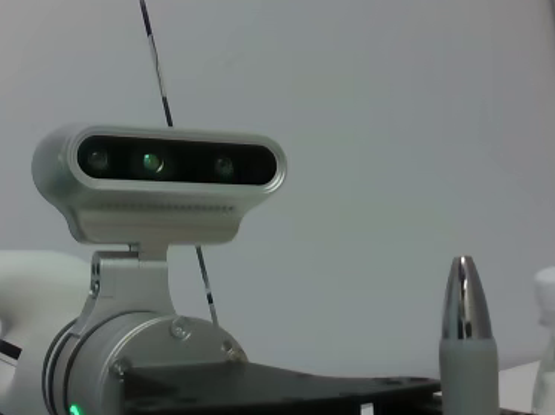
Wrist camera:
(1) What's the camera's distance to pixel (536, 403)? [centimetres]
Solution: 35.9
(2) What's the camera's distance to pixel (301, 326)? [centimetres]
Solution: 81.2
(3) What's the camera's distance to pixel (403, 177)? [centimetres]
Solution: 80.9
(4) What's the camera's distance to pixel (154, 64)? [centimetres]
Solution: 76.5
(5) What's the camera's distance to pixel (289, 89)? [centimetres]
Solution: 78.8
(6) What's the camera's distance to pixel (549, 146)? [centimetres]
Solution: 82.3
